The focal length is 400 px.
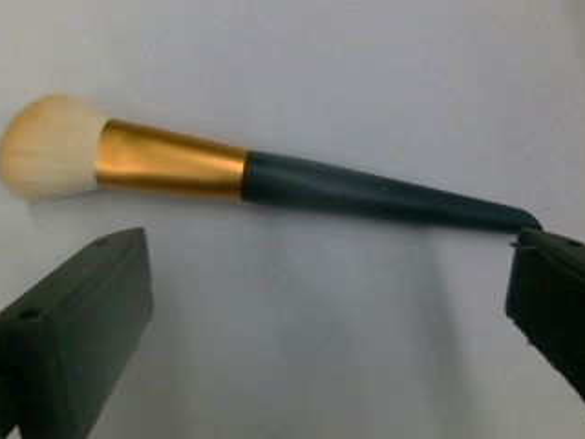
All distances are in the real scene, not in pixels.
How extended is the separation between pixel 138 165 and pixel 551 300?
4.51 inches

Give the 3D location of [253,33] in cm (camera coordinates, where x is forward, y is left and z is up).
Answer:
(13.9, 1.4, 6.5)

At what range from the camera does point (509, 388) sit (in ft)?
0.455

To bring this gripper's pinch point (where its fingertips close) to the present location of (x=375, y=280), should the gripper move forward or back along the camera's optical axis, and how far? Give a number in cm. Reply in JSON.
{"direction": "forward", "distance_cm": 2.7}

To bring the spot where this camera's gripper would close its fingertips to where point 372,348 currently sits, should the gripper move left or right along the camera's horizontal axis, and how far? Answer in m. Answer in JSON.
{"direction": "right", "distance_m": 0.019}

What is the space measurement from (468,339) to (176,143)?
119mm

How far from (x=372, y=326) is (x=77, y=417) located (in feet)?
0.322

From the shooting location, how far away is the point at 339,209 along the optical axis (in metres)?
0.129

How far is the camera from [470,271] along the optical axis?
138 mm

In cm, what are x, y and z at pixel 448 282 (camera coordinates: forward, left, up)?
(13.9, -5.5, -2.2)

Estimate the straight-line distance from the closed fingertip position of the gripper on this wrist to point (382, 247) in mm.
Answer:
35

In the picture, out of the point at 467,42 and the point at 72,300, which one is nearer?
the point at 72,300

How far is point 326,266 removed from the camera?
0.457 feet

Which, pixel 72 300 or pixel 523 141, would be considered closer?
pixel 72 300

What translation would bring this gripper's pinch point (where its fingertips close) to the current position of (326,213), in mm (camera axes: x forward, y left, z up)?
(27, -3, 8)

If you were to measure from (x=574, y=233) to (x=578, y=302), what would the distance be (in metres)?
0.082

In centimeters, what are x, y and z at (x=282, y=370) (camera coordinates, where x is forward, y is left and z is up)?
(14.0, 0.4, -5.3)

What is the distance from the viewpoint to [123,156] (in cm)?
12.4

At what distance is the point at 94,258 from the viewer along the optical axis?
7.6cm

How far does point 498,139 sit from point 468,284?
2.03 inches

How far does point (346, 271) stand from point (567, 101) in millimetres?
97

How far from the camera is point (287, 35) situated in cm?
13.8

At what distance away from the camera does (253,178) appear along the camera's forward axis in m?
0.125

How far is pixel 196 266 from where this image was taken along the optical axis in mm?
140
